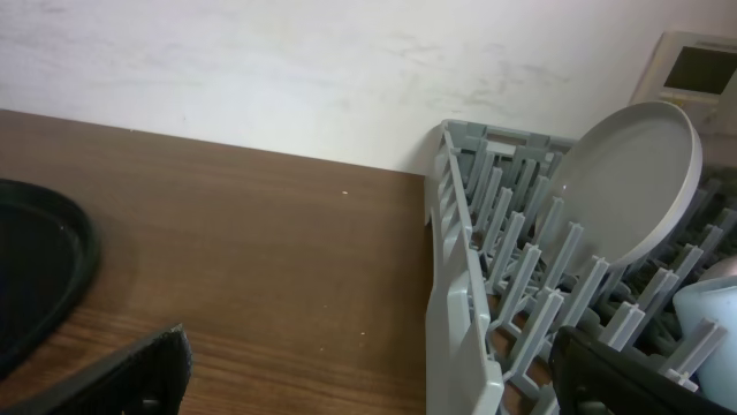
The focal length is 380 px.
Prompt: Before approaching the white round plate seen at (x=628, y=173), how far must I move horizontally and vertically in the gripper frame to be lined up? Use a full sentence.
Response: The sideways and vertical offset from the gripper's axis to the white round plate seen at (x=628, y=173) is 0.257 meters to the right and 0.051 meters down.

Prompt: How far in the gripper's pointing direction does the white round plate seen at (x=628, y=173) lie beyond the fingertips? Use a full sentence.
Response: Ignoring sideways offset, the white round plate seen at (x=628, y=173) is ahead of the fingertips along the approach axis by 0.275 meters.

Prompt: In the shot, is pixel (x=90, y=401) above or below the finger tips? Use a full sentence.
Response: Pixel (x=90, y=401) appears below the finger tips in the shot.

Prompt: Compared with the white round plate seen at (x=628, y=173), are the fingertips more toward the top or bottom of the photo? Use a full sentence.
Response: The fingertips are closer to the bottom edge than the white round plate seen at (x=628, y=173).

